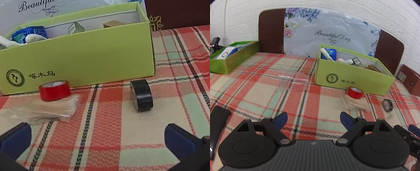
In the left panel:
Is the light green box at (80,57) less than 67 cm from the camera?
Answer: Yes.
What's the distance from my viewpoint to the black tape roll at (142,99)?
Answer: Close to 24.1 cm.
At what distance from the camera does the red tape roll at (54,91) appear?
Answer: Its depth is about 28.9 cm.
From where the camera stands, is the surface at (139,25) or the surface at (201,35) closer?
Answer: I'd say the surface at (139,25).
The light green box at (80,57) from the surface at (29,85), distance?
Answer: roughly 10.5 cm
